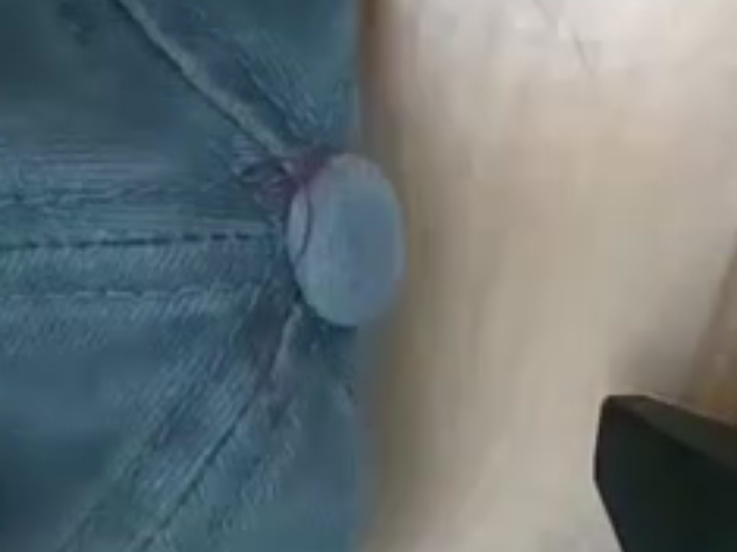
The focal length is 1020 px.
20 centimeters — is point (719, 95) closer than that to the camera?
Yes
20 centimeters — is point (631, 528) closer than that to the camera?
Yes
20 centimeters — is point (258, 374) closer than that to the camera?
Yes
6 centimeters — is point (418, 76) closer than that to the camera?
No
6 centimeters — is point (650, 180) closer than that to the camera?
No
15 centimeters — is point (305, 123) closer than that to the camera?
Yes
